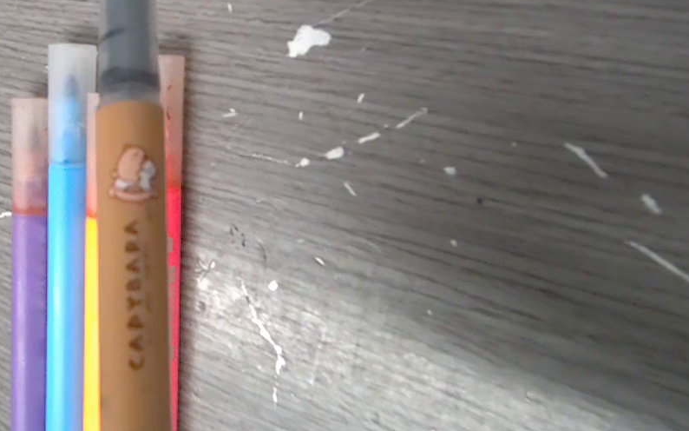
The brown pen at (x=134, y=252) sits 8 cm from the camera.
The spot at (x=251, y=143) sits 16 cm from the camera.
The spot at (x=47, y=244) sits 17 cm from the camera.
